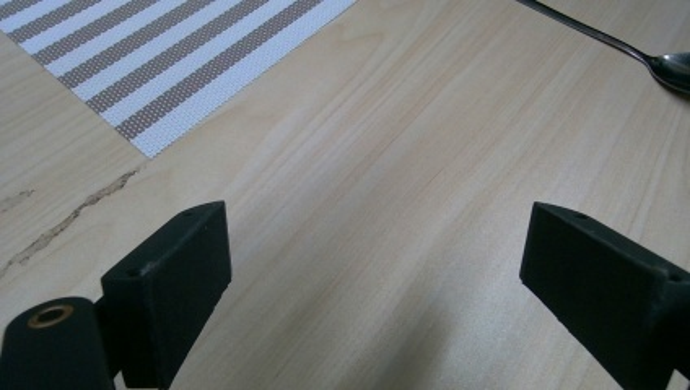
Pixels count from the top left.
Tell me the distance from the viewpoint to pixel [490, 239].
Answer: Approximately 14.6 centimetres.
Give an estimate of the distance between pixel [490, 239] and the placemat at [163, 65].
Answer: About 17.7 centimetres, straight-line.
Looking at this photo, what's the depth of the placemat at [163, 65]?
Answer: It's about 17.8 centimetres away.
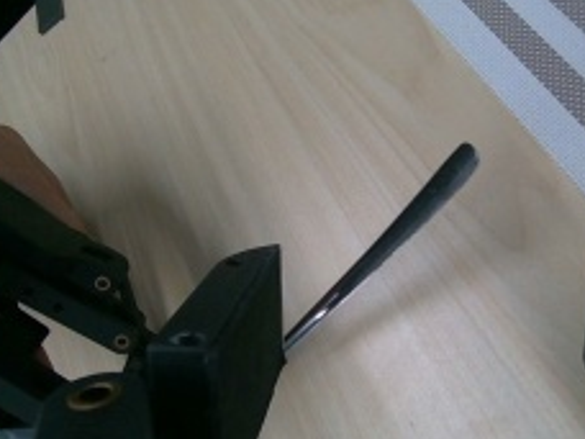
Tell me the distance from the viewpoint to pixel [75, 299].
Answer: Approximately 19.9 centimetres.
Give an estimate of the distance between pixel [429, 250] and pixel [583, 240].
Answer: About 5.4 centimetres, straight-line.
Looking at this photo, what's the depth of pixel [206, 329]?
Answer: It's about 7.3 centimetres away.
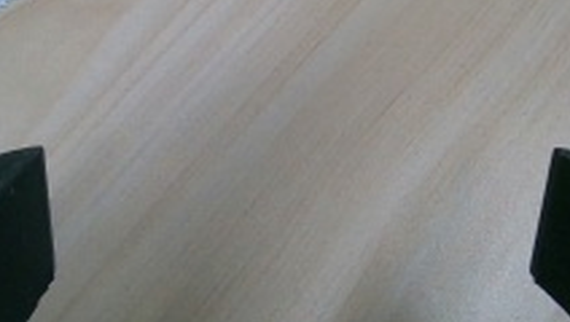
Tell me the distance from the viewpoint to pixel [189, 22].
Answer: Approximately 15.8 centimetres.
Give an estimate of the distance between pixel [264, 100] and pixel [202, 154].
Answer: About 2.2 centimetres, straight-line.
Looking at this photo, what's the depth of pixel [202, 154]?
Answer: It's about 14.3 centimetres away.
